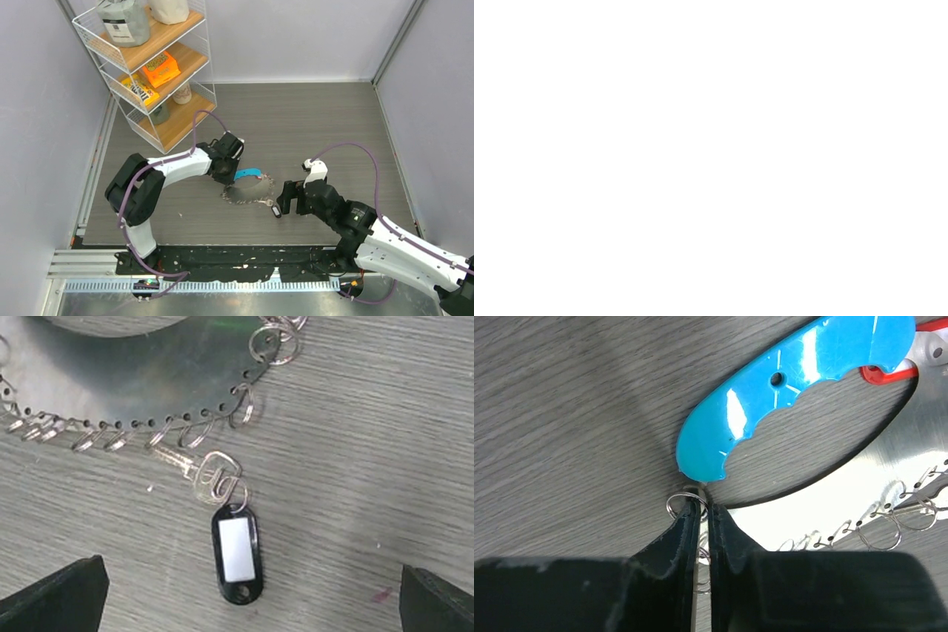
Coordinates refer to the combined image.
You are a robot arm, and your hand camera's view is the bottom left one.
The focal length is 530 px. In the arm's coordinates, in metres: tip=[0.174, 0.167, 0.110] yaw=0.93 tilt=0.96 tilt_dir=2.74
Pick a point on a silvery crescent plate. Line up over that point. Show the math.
Silvery crescent plate: pixel (123, 369)
Going straight down, the gripper lands at: (318, 565)
Offset right in the image ~ -0.100 m
Offset up in the image ~ 0.097 m
Image right, in the arm's axes = (cos(yaw), sin(yaw)) = (cos(0.93), sin(0.93)) = (0.598, 0.802)
Image up, in the arm's axes = (-sin(yaw), cos(yaw)) = (-0.802, 0.598)
Move = offset right * image right + offset up * image up = -0.100 * (0.598, 0.802) + 0.097 * (-0.802, 0.598) = (-0.138, -0.022) m
Target = tip + move = (0.174, 0.167) + (-0.138, -0.022) = (0.036, 0.145) m
Distance to move = sqrt((-0.138)**2 + (-0.022)**2) = 0.140 m
Lined up already (within 0.02 m)? 0.140 >= 0.02, so no
